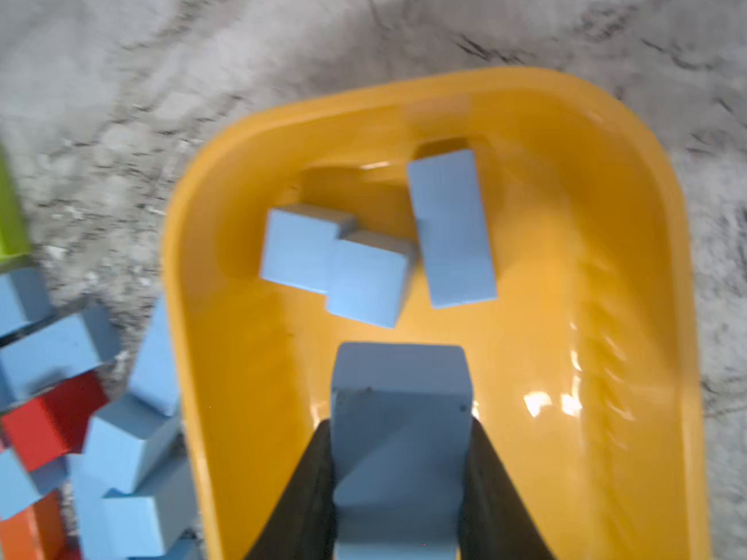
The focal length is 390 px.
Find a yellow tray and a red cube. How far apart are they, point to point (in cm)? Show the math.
Yellow tray: pixel (579, 347), depth ≈ 17.2 cm
Red cube: pixel (47, 424), depth ≈ 19.5 cm
Difference across the image ≈ 26.2 cm
Depth difference = 19.5 - 17.2 = 2.3 cm
Distance = sqrt(difference across the image^2 + depth difference^2) = sqrt(26.2^2 + 2.3^2) = 26.3 cm
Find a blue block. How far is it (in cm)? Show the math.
Pixel: (445, 193)
Edges: (418, 235), (486, 223)
Apparent span = sqrt((486 - 418)^2 + (235 - 223)^2) = 69 px
Actual span ≈ 2.9 cm
Depth = focal length * actual span / apparent span = 390 * 2.9 / 69 = 16.4 cm
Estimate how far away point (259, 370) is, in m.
0.17
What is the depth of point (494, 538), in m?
0.06
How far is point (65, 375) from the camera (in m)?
0.21
